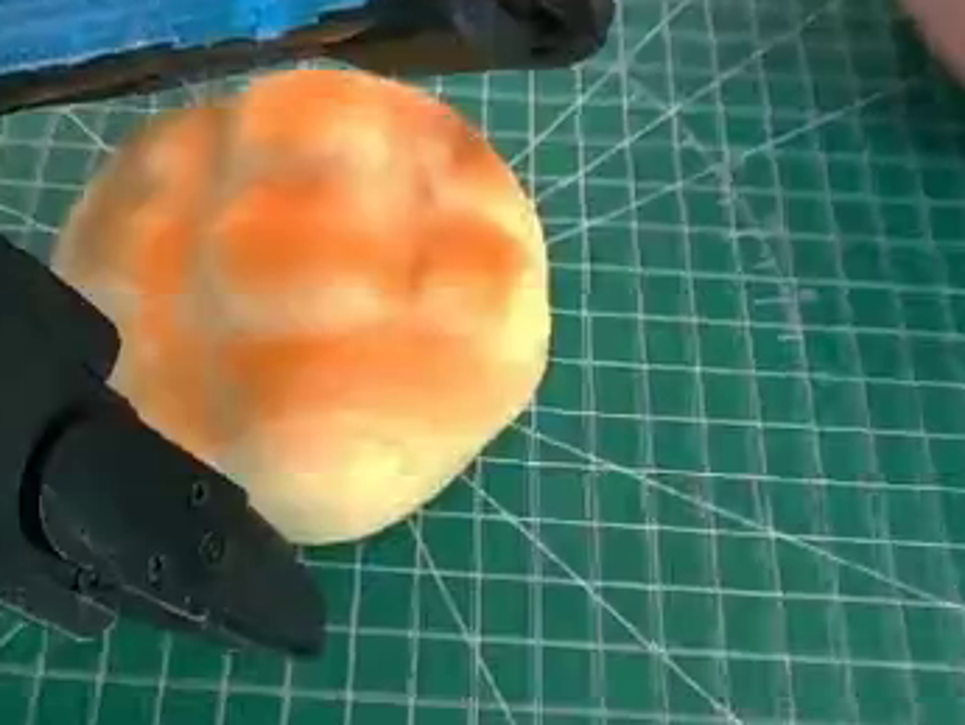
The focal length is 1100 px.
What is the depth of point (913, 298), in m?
0.200
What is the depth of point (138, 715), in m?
0.163
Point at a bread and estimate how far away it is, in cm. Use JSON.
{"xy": [311, 253], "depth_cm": 15.0}
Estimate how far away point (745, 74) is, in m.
0.225
